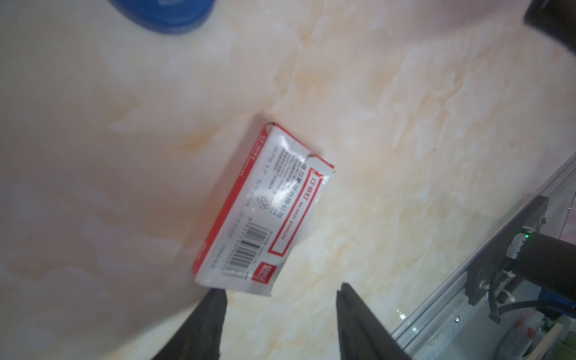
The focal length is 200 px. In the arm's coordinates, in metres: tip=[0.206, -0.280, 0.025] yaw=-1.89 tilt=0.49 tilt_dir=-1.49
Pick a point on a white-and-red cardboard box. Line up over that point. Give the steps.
White-and-red cardboard box: pixel (285, 175)
Going straight down, the gripper lands at: (271, 282)
Gap right in the picture ≈ 0.007 m
Gap up in the picture ≈ 0.052 m
Picture right, in the arm's axes = (cos(yaw), sin(yaw)) = (cos(-1.89), sin(-1.89)) = (-0.314, -0.949)
Picture up, in the arm's axes = (-sin(yaw), cos(yaw)) = (0.949, -0.314)
Move = gap right * picture right + gap up * picture up = 0.007 * (-0.314, -0.949) + 0.052 * (0.949, -0.314) = (0.047, -0.023) m
Goal = tip + move = (0.206, -0.280) + (0.047, -0.023) = (0.253, -0.303) m
Length of the move = sqrt(0.047^2 + (-0.023)^2) = 0.052 m
Already lined up (within 0.02 m)? 0.052 >= 0.02, so no
